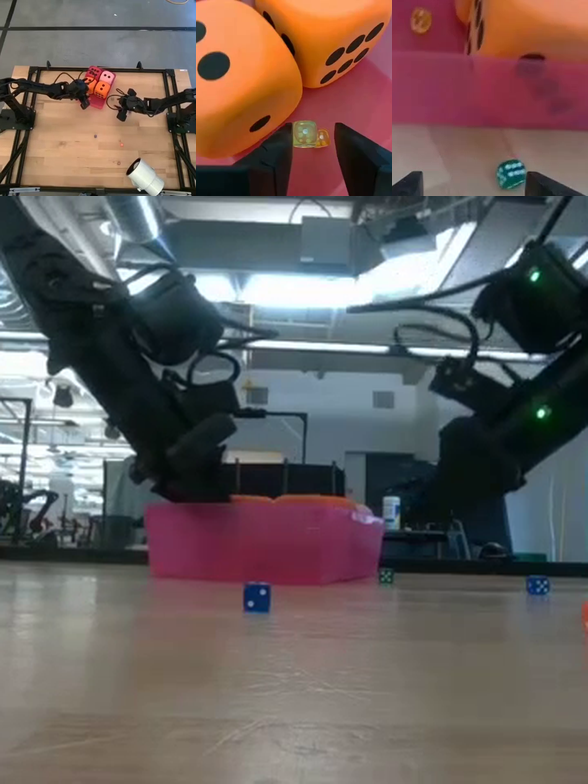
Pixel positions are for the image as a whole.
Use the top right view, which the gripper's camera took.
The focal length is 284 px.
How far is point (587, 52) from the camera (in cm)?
14.1
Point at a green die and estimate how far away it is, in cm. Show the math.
Position in the image: (511, 174)
Endpoints: (511, 159), (511, 189)
Size in pixels = 189 - 159 = 30 px
Physical size: about 1.8 cm
Depth = focal length * physical size / size in pixels = 284 * 1.8 / 30 = 17.0 cm
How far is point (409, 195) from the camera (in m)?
0.08
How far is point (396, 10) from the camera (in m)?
0.24
